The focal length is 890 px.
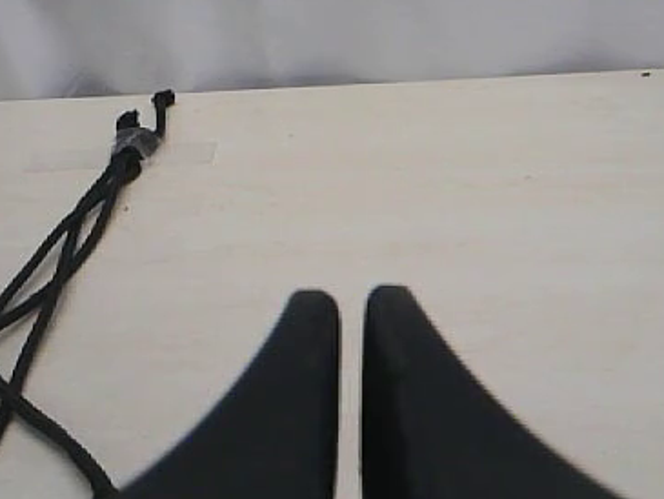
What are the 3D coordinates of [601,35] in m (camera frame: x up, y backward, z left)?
(0.169, -0.700, -0.213)

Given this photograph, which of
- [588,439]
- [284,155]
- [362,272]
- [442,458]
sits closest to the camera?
[442,458]

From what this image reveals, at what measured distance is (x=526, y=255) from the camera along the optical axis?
50.9cm

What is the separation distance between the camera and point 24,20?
72.4 centimetres

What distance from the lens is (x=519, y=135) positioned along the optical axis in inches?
25.00

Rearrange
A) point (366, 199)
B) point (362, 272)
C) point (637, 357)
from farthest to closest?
point (366, 199) → point (362, 272) → point (637, 357)

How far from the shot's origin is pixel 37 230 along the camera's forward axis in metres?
0.582

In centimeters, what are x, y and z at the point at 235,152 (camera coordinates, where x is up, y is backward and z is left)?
(7.1, -65.3, 7.1)

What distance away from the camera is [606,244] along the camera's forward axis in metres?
0.511

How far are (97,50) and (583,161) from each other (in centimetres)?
40.5

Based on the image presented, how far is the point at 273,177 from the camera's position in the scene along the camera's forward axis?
0.612 metres

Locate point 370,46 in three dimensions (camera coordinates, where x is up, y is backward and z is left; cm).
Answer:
(16.5, -71.8, -3.1)

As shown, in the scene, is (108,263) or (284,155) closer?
(108,263)

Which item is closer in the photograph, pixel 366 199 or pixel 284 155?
pixel 366 199

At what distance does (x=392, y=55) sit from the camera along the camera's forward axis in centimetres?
72.1

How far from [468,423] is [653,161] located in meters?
0.545

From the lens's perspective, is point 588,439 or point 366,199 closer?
point 588,439

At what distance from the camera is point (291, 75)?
739 millimetres

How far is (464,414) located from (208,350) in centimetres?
38.6

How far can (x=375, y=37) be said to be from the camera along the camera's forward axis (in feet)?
2.335

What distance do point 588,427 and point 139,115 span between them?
0.461m

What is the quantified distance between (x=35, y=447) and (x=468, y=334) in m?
0.210

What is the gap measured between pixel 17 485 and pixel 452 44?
47.1 cm
